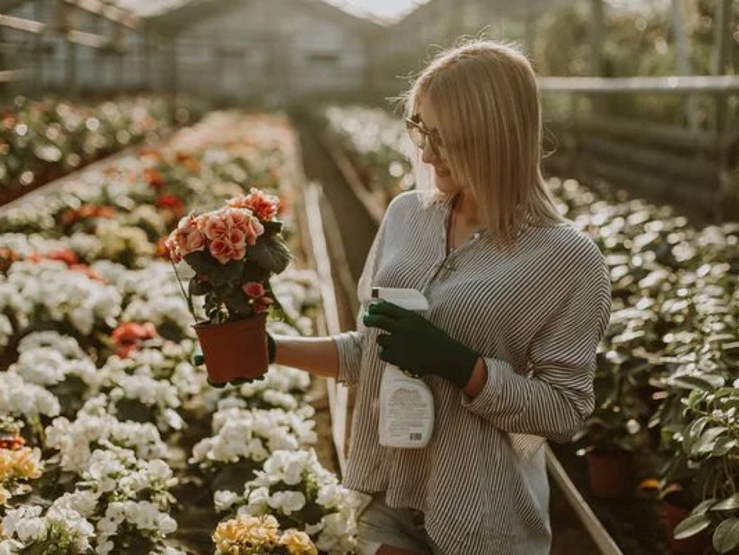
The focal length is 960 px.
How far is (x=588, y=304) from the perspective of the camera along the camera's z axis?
191 cm

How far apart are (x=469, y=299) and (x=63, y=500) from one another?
100cm

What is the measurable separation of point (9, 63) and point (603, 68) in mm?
9004

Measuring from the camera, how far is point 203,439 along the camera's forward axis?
2995 millimetres

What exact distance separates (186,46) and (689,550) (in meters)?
38.5

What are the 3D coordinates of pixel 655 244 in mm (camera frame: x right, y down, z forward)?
(1258, -143, 4198)

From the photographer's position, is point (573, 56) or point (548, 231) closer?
point (548, 231)

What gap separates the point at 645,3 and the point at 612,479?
963 cm

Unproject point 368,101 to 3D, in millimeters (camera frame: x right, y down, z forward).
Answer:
(-51, -6533, 35693)

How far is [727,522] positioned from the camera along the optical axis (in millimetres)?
2073

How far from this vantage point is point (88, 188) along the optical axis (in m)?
6.13

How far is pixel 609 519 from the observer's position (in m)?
3.17

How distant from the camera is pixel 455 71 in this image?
1.89m

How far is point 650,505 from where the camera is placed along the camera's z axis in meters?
3.23

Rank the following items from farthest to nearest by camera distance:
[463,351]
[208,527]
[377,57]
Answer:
[377,57] > [208,527] > [463,351]

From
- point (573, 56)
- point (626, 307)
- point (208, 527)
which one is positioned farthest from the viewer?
point (573, 56)

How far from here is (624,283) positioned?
370cm

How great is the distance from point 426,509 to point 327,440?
1.38 metres

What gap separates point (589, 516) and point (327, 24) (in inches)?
1533

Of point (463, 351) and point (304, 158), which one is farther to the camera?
point (304, 158)

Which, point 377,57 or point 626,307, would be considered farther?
point 377,57

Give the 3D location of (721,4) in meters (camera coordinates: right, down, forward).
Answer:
(2.23, -1.73, 6.03)

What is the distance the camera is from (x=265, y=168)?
29.3ft
